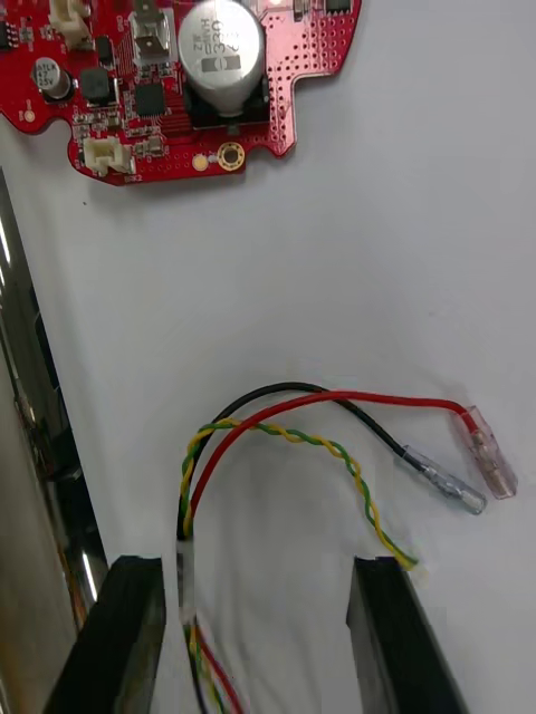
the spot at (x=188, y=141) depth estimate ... 10 cm
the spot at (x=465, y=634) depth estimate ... 11 cm
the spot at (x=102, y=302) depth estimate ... 11 cm
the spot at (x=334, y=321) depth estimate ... 10 cm
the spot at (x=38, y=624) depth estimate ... 11 cm
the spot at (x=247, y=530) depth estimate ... 12 cm
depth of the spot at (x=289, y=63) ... 9 cm
